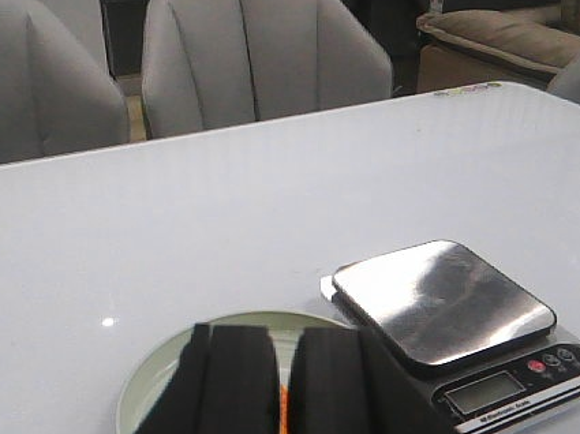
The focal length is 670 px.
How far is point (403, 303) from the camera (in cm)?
52.8
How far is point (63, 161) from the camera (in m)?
0.87
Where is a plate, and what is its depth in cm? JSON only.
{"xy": [154, 371], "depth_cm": 48.7}
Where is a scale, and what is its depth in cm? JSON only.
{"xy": [479, 344], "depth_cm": 48.7}
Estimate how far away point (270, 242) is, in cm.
68.7
